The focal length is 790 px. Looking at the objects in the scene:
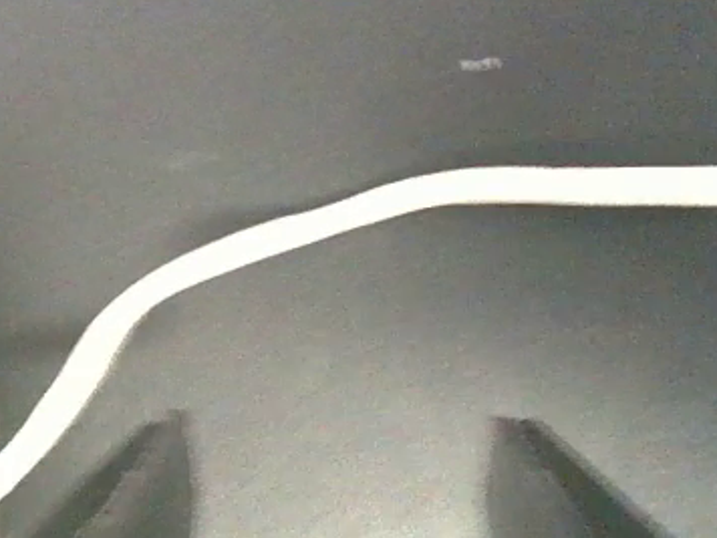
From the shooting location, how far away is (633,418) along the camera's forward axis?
0.131 meters

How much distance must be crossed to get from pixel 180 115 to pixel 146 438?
3.41 inches

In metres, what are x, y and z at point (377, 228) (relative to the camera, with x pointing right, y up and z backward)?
(0.003, 0.007, -0.143)

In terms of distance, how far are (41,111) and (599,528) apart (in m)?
0.147

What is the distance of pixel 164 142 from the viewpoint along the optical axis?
15.8 centimetres

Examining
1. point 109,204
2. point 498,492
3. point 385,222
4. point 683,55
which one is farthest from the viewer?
point 109,204

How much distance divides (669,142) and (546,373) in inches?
1.67

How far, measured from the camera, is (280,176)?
150 mm

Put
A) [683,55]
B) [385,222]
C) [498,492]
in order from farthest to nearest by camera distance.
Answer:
1. [385,222]
2. [683,55]
3. [498,492]

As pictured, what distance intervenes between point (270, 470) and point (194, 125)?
0.069 meters

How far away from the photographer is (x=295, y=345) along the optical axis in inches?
5.97

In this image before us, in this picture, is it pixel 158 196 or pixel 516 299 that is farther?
pixel 158 196

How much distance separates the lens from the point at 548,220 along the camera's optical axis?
5.23 inches

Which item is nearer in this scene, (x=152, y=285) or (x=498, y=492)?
(x=498, y=492)

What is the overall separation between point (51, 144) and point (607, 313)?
0.120 m

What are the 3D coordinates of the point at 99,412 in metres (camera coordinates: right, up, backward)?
(-0.056, -0.030, -0.170)

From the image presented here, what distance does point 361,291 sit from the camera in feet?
0.479

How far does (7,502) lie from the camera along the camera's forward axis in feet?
0.597

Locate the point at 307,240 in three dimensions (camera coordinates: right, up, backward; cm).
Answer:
(-1.0, 0.5, -14.9)

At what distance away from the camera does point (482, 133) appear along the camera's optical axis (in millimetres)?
135

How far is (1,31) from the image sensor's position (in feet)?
0.564
